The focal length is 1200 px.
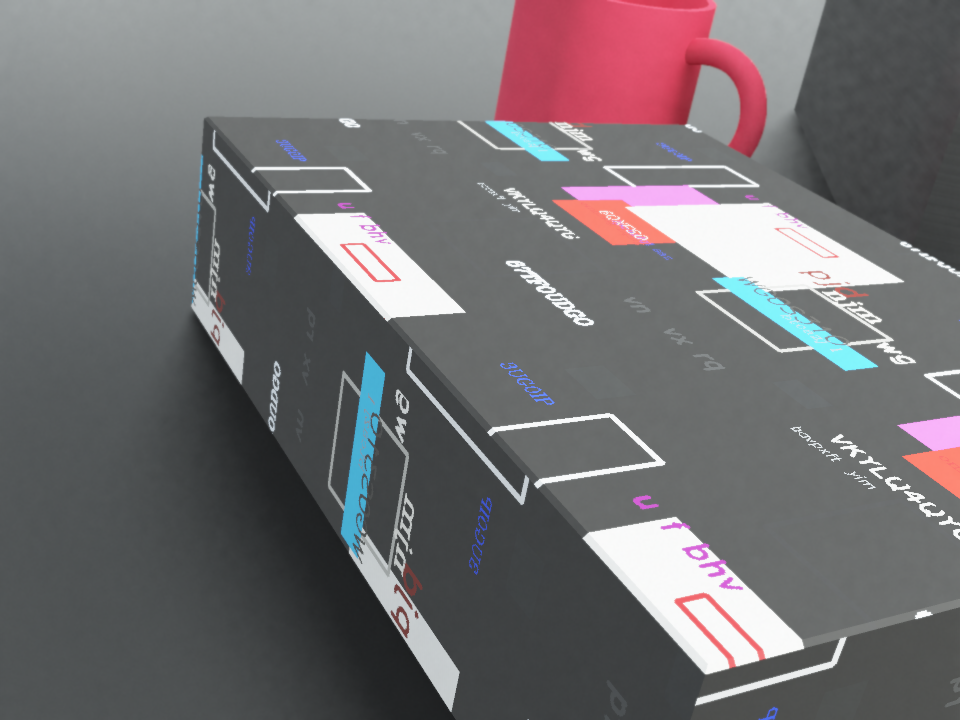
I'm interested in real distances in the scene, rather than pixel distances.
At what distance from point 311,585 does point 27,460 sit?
0.237 feet

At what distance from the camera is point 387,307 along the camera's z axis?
0.750 feet

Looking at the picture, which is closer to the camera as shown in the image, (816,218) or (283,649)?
(283,649)

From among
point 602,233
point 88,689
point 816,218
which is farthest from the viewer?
point 816,218

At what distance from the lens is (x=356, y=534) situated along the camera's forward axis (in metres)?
0.246

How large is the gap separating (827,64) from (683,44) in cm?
20.0

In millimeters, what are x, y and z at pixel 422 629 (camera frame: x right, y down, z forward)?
(-11, 50, 222)

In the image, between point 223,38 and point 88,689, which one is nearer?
point 88,689

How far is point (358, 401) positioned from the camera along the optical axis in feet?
0.787

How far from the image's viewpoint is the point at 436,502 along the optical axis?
213mm

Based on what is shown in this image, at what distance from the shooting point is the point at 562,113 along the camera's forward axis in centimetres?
46.2

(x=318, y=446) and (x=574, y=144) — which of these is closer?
(x=318, y=446)

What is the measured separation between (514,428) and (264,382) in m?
0.110

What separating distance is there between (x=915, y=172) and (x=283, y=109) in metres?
0.263

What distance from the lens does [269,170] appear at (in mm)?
285

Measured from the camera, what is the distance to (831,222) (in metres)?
0.323

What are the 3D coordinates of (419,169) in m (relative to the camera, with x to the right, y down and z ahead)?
(-0.015, -0.048, 0.305)

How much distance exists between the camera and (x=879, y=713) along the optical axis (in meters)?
0.177

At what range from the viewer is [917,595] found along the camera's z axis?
0.565ft

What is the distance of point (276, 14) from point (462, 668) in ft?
1.812

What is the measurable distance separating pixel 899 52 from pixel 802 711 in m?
0.382

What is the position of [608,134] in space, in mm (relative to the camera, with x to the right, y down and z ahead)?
(39, -68, 364)

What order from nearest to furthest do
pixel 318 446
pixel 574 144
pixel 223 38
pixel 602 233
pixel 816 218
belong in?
pixel 318 446
pixel 602 233
pixel 816 218
pixel 574 144
pixel 223 38
